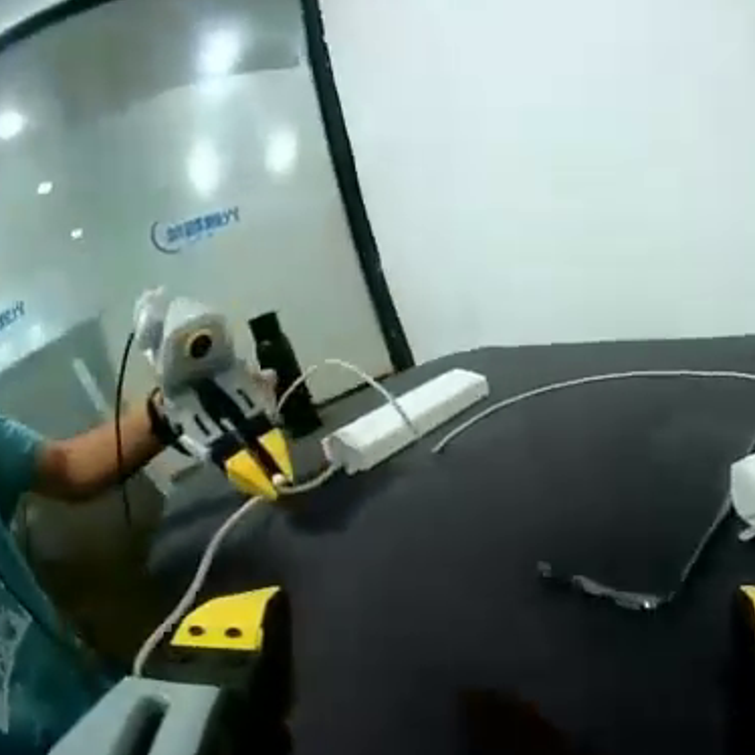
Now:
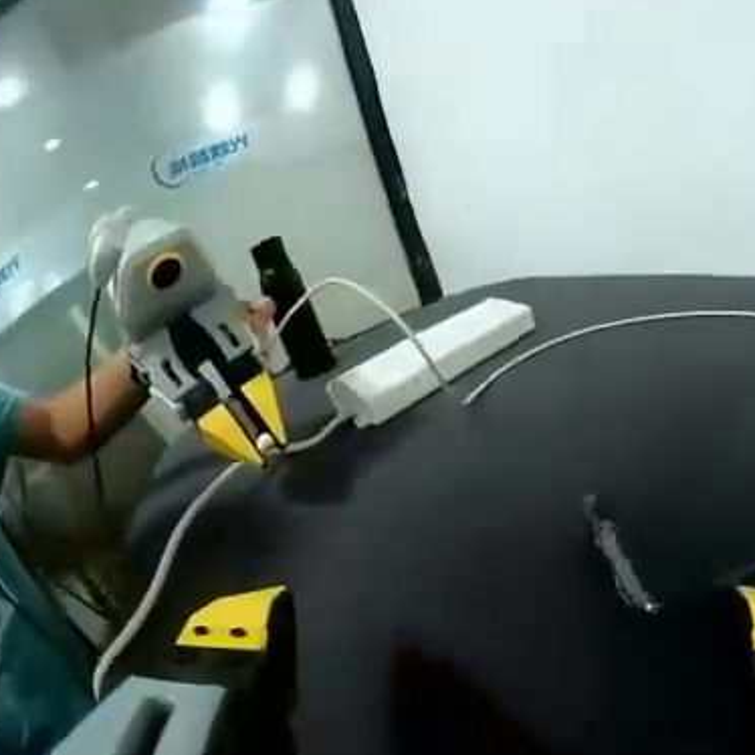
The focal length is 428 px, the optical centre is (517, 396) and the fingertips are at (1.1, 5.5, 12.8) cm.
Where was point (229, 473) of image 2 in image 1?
[247, 507]
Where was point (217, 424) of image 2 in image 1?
[242, 465]
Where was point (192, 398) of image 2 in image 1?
[219, 445]
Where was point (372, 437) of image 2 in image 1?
[359, 482]
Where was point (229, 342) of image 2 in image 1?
[246, 404]
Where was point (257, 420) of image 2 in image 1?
[271, 465]
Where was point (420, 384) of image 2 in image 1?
[398, 438]
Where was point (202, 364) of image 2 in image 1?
[223, 420]
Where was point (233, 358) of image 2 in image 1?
[250, 416]
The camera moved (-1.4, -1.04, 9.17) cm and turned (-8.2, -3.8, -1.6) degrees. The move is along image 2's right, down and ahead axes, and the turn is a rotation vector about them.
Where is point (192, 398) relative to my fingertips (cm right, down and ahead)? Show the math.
Same point in image 1: (219, 445)
Lens distortion: too large to triangulate
Estimated depth ≈ 20.2 cm
Right of the camera ≈ -19.4 cm
Down from the camera ≈ 0.1 cm
Offset = (right, down, depth) − fingertips = (-19.4, 0.1, 20.2) − (1.1, 5.5, 12.8) = (-20.5, -5.4, 7.4) cm
Is that point where the fingertips would close? no
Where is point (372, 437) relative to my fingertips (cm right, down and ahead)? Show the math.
Same point in image 1: (359, 482)
Lens distortion: too large to triangulate
Estimated depth ≈ 31.4 cm
Right of the camera ≈ -11.1 cm
Down from the camera ≈ 3.1 cm
Offset = (right, down, depth) − fingertips = (-11.1, 3.1, 31.4) − (1.1, 5.5, 12.8) = (-12.2, -2.4, 18.6) cm
Is that point where the fingertips would close? no
